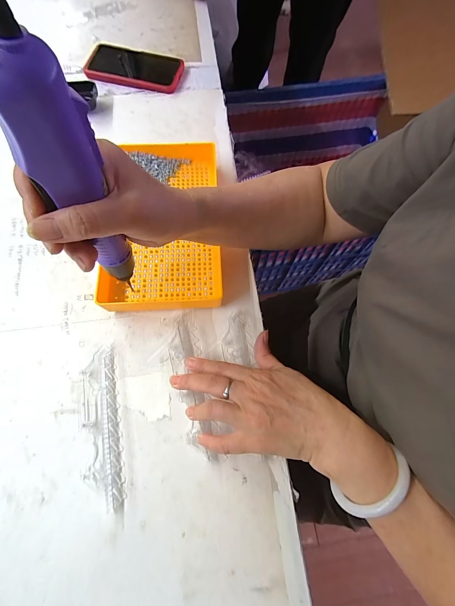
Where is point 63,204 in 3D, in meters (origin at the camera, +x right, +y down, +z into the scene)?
(-0.105, -0.063, 0.180)

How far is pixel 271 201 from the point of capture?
0.970 ft

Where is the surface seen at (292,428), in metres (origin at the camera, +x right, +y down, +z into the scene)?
(0.058, 0.112, 0.251)

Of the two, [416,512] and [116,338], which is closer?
[416,512]

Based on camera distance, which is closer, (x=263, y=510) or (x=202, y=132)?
(x=263, y=510)

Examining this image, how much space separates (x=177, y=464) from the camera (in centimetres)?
30.3

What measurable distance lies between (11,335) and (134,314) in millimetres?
150

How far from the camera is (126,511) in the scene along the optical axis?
28.5cm

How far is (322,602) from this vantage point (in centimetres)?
82.7

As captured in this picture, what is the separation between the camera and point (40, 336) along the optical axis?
344mm

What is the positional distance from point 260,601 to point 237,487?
0.096 meters

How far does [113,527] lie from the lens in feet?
0.918

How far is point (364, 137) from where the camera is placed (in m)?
1.184

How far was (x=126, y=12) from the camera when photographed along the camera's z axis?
571 mm

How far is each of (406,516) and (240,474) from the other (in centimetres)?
15.1

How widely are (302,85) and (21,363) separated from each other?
1129 mm

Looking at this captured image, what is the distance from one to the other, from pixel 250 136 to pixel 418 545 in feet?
3.974

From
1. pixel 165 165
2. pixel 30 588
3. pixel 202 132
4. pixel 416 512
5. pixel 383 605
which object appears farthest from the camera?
pixel 383 605

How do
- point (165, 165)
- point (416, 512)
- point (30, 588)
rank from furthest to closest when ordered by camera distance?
point (165, 165)
point (30, 588)
point (416, 512)

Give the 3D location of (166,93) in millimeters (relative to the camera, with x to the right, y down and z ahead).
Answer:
(-108, -366, 491)

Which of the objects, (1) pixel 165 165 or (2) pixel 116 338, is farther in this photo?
(1) pixel 165 165

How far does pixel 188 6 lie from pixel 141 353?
0.711 metres

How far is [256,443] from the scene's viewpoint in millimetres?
255
